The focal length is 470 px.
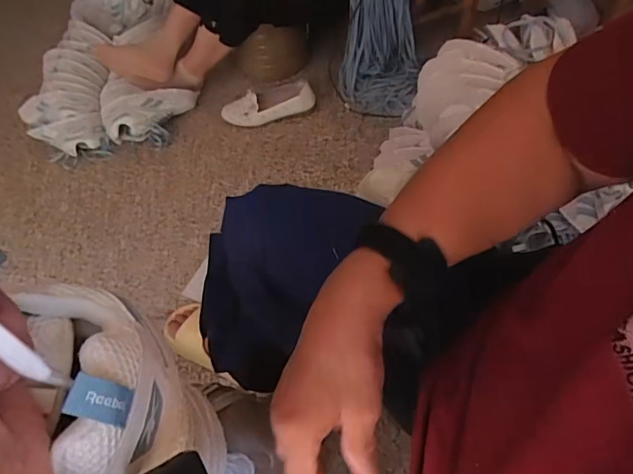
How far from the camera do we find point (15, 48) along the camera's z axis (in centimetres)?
166.6

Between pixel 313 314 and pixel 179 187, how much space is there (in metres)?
0.867

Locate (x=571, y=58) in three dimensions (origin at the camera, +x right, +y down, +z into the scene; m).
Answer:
(0.155, -0.110, 0.292)

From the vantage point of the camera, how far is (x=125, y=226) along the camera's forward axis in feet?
3.482

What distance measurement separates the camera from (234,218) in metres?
0.508

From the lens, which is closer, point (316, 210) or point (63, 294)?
point (63, 294)

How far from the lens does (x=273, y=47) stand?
1.143 meters

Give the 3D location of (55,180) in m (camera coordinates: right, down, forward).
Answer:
(-0.662, -0.143, 1.162)

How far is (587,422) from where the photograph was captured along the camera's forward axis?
21.6 cm

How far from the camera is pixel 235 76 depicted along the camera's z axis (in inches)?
48.78

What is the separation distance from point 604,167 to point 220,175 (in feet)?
3.005

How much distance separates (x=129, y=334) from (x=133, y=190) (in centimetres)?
96.9

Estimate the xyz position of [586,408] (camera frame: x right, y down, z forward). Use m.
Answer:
(0.122, 0.077, 0.218)

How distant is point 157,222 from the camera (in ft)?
3.448

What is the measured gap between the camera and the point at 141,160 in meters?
1.158

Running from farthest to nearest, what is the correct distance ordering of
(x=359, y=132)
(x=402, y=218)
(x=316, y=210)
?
(x=359, y=132), (x=316, y=210), (x=402, y=218)

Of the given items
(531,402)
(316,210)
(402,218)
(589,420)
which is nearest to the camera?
(589,420)

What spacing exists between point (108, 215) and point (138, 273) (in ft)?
0.615

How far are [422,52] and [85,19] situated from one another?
3.120ft

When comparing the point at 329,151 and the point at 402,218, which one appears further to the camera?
the point at 329,151

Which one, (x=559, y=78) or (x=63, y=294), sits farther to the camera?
(x=559, y=78)

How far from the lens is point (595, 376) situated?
8.59 inches

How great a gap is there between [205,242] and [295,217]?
0.565 meters
